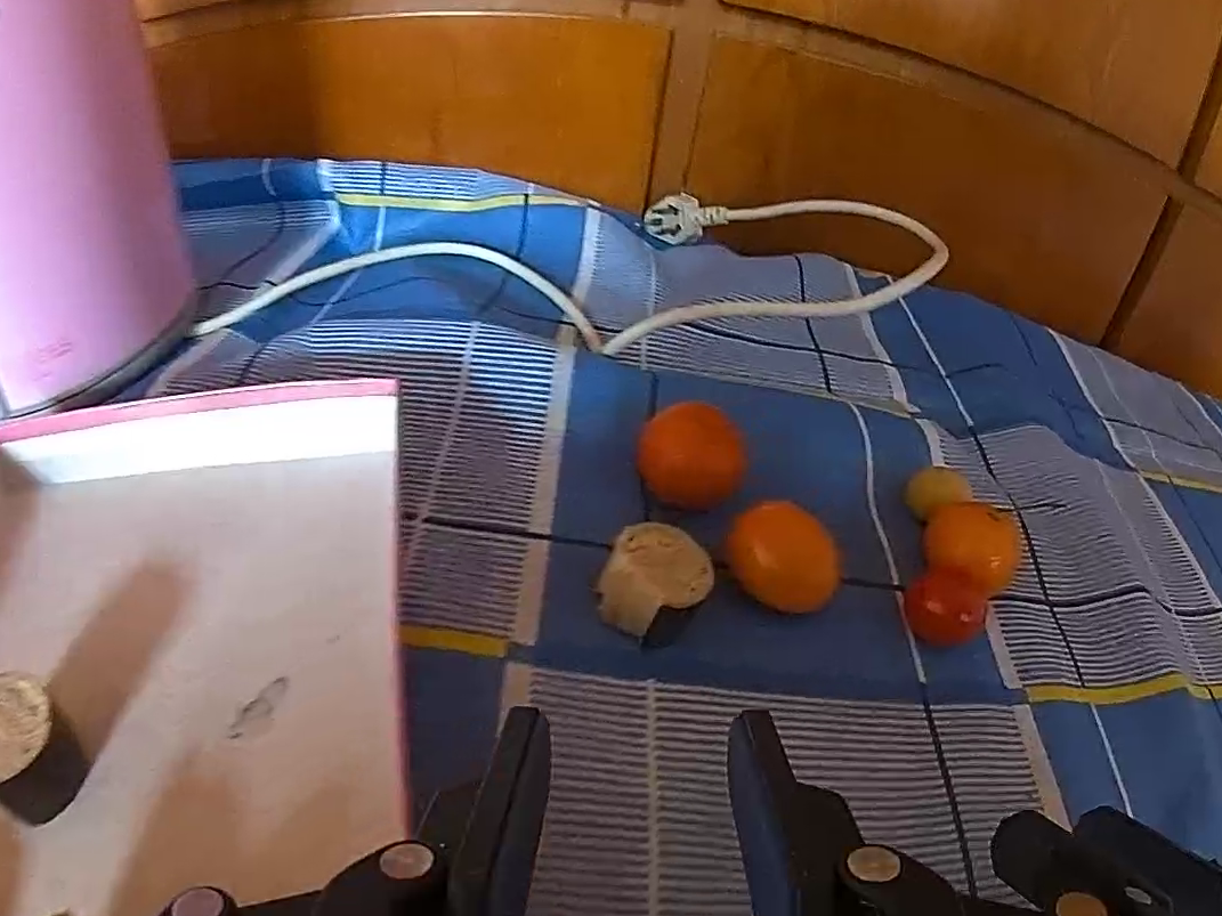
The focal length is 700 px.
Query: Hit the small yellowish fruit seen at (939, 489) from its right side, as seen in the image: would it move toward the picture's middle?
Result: yes
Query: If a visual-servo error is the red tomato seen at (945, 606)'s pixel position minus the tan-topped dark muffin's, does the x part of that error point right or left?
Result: right
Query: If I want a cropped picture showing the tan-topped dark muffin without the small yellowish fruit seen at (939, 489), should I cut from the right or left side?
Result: right
